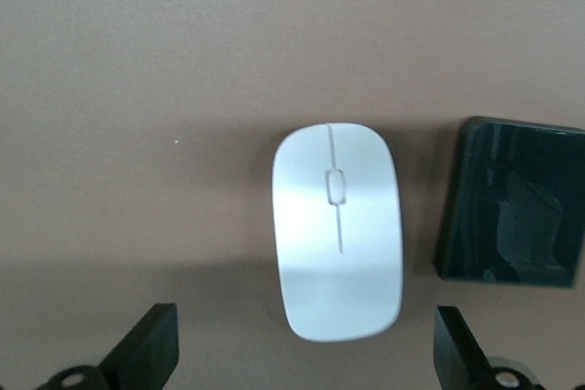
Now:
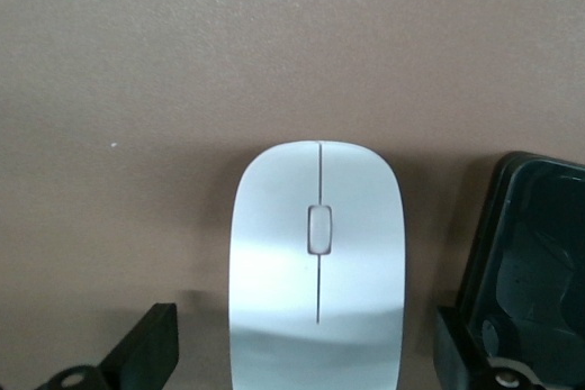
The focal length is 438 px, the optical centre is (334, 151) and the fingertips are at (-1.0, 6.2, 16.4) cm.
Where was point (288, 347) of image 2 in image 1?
[322, 279]
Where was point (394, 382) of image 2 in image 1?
[399, 296]
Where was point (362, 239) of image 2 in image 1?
[367, 191]
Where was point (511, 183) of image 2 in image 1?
[470, 141]
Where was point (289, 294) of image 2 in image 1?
[319, 235]
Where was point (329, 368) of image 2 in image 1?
[352, 287]
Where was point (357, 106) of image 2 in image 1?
[353, 94]
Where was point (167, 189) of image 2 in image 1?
[218, 170]
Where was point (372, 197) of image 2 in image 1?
[371, 161]
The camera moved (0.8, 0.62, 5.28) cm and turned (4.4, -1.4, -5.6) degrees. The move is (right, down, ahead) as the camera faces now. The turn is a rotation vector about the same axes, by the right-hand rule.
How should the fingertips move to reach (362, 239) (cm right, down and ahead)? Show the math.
Match in image 1: (367, 191)
Lens distortion: small
With the camera's turn undone = (367, 191) rotated by (-4.4, 1.4, 5.6) degrees = (372, 229)
Shift in x = 372 - 362 = 10 px
Pixels from centre = 372 - 334 = 38 px
Depth = (focal length · move right - pixels from centre · move ahead) / shift = (438 · 0.8 - 38 · 5.28) / 10 = (350.4 - 200.64) / 10 = 149.76 / 10 = 15.0 cm
Right of the camera = (x - centre x) · depth / focal length = (362 - 334) · 15.0 / 438 = 1.0 cm
Down from the camera = (y - centre y) · depth / focal length = (239 - 151) · 15.0 / 438 = 3.0 cm
From the fingertips = (right, down, depth) - fingertips = (1.0, 3.0, 15.0) - (-1.0, 6.2, 16.4) = (2.0, -3.2, -1.4) cm
Between the fingers? no
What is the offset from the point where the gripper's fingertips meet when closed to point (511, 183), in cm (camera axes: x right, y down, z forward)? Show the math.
Match in image 1: (470, 141)
Lens distortion: small
With the camera's turn undone = (470, 141) rotated by (-4.4, 1.4, 5.6) degrees = (481, 189)
Shift in x = 481 - 511 = -30 px
Pixels from centre = 481 - 334 = 147 px
Depth = (focal length · move right - pixels from centre · move ahead) / shift = (438 · 0.8 - 147 · 5.28) / (-30) = (350.4 - 776.16) / (-30) = -425.76 / (-30) = 14.2 cm
Right of the camera = (x - centre x) · depth / focal length = (511 - 334) · 14.2 / 438 = 5.7 cm
Down from the camera = (y - centre y) · depth / focal length = (183 - 151) · 14.2 / 438 = 1.0 cm
From the fingertips = (right, down, depth) - fingertips = (5.7, 1.0, 14.2) - (-1.0, 6.2, 16.4) = (6.7, -5.2, -2.2) cm
Between the fingers? no
